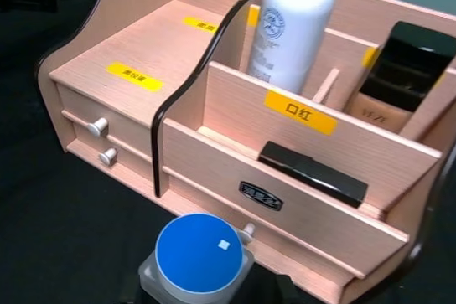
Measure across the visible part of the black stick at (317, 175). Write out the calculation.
Physical size ≈ 7.6 cm
Endpoints: (262, 149), (364, 197)
Size in pixels = √((364 − 262)² + (197 − 149)²) = 113 px
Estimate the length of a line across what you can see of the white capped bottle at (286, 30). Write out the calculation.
Physical size ≈ 4.2 cm
Endpoints: (257, 24), (321, 38)
Size in pixels = √((321 − 257)² + (38 − 24)²) = 66 px
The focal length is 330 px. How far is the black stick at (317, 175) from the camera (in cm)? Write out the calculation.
Depth = focal length × physical size / size in pixels = 330 × 7.6 / 113 = 22.2 cm
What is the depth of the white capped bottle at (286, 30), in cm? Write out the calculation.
Depth = focal length × physical size / size in pixels = 330 × 4.2 / 66 = 21.0 cm
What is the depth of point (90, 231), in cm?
26.3
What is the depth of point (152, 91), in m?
0.25
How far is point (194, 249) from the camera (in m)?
0.20
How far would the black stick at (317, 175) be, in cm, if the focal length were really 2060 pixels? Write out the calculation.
Depth = focal length × physical size / size in pixels = 2060 × 7.6 / 113 = 138.5 cm
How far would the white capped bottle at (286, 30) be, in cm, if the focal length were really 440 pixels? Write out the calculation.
Depth = focal length × physical size / size in pixels = 440 × 4.2 / 66 = 28.0 cm
